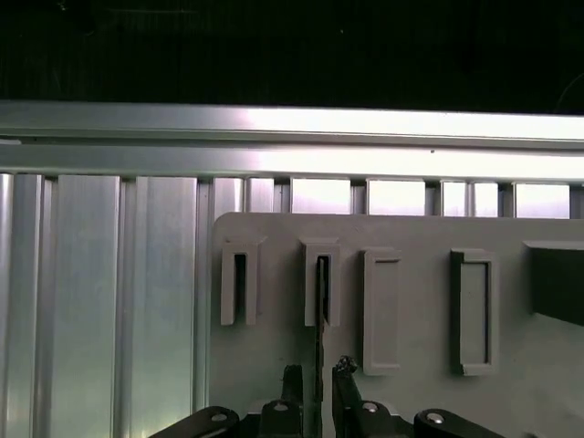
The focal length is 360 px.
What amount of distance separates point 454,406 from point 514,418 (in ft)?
0.103

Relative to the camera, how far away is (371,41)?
1000 mm

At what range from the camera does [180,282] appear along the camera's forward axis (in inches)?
7.19

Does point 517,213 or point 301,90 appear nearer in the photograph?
point 517,213

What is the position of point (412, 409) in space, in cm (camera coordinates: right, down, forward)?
(6.1, 9.3, 18.0)

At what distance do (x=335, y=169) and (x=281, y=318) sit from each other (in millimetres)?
80

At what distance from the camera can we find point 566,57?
40.64 inches

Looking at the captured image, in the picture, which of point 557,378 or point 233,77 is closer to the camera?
point 557,378

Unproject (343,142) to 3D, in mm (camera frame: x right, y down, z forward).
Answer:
(28, -43, 190)

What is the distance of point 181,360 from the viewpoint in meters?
0.182

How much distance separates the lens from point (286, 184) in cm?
18.8

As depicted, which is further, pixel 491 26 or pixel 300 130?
pixel 491 26

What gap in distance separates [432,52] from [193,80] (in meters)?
0.666

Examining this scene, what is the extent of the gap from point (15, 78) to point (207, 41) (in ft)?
1.718

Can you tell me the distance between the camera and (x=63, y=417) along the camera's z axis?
180 millimetres

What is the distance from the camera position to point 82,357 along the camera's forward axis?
0.180 m

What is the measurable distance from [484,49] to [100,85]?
107.0 centimetres

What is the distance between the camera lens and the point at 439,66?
100.8 cm

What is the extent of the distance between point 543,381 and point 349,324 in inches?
4.11

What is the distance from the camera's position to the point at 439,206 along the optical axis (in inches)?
7.48

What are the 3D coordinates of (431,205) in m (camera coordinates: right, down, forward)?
(0.075, -0.010, 0.192)
